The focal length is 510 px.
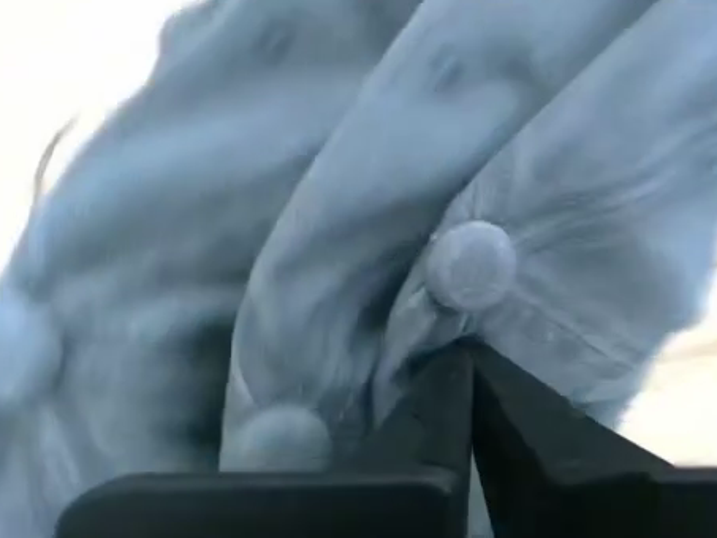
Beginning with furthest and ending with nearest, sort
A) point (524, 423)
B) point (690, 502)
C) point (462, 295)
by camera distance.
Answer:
point (462, 295)
point (524, 423)
point (690, 502)

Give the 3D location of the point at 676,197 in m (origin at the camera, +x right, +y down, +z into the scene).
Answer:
(0.064, -0.015, 0.096)

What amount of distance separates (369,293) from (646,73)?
2.73 inches

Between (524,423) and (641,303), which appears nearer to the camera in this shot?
(524,423)

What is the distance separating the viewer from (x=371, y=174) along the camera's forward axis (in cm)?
9.8

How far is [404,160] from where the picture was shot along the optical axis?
0.098m

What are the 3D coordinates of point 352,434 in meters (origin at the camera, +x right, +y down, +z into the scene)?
(-0.001, 0.033, 0.102)

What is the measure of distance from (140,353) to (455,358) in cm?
7.2

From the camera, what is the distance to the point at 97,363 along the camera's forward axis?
0.119 metres

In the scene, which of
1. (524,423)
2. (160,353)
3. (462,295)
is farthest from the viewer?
(160,353)

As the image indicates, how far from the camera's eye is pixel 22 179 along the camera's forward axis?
0.250 m

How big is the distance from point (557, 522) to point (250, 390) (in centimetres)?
6.5

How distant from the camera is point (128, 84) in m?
0.254

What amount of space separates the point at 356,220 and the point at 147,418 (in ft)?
0.219

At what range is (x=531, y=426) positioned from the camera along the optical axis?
0.066m

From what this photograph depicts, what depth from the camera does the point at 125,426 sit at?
0.119m

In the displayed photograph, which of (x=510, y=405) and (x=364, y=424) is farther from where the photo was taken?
(x=364, y=424)

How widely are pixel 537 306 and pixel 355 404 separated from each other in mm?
41

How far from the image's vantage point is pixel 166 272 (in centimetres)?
12.1

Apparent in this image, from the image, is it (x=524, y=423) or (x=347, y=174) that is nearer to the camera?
(x=524, y=423)

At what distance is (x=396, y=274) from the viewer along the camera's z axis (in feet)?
0.340

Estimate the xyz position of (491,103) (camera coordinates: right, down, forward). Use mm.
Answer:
(27, -33, 99)
